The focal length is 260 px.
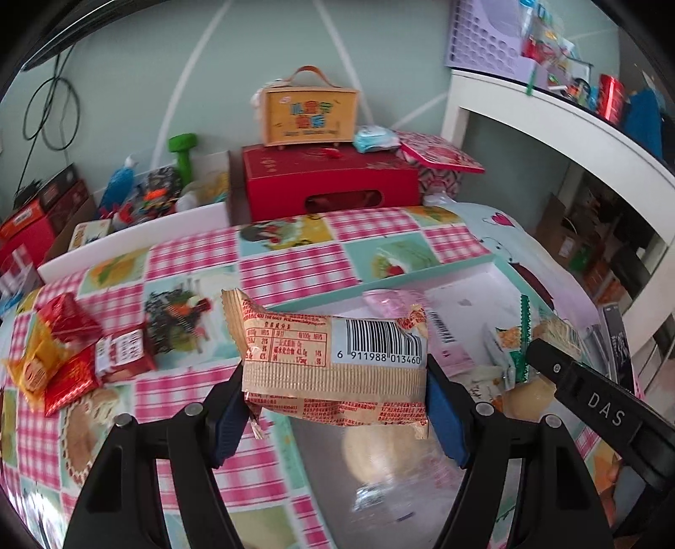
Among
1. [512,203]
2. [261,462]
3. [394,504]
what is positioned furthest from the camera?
[512,203]

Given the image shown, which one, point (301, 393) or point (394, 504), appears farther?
point (394, 504)

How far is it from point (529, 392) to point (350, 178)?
0.419 m

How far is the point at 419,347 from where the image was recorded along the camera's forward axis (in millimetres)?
98

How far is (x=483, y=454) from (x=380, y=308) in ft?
0.588

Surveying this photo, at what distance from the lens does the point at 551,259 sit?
1.160 ft

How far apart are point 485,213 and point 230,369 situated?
49.9 cm

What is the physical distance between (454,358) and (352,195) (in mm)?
355

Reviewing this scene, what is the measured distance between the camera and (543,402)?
15.0 cm

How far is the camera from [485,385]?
18.2cm

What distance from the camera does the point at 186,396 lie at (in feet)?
0.604

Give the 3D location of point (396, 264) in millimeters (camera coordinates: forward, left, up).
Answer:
(310, -74, 32)

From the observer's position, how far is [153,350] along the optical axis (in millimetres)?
207

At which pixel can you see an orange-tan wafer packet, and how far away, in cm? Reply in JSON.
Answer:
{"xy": [333, 363], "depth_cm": 8.9}

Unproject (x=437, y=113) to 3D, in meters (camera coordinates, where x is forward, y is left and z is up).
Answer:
(0.620, -0.312, 0.546)

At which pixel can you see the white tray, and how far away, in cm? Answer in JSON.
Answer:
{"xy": [464, 279], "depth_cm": 29.2}

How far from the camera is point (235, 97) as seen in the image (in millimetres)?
441

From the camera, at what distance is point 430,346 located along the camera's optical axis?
186 mm

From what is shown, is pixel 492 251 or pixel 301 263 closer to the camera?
pixel 301 263
